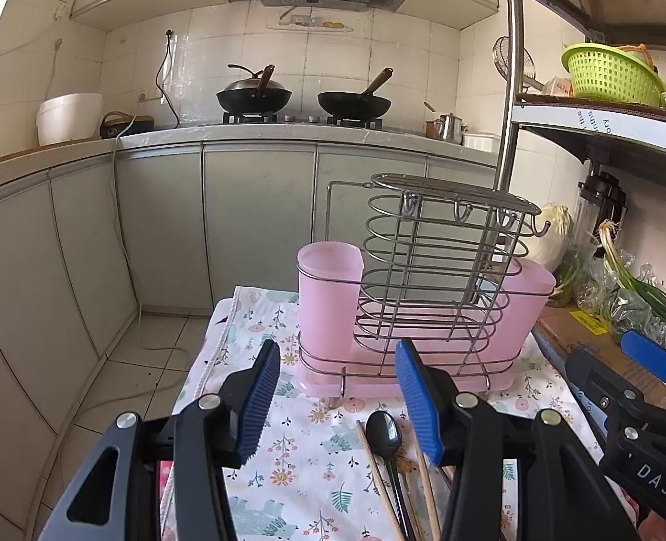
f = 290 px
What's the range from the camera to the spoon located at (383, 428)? 264 mm
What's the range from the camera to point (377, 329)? 368 mm
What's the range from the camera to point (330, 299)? 270 mm
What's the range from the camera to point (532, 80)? 445 mm
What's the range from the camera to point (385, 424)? 265 mm
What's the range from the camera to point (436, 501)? 198 mm
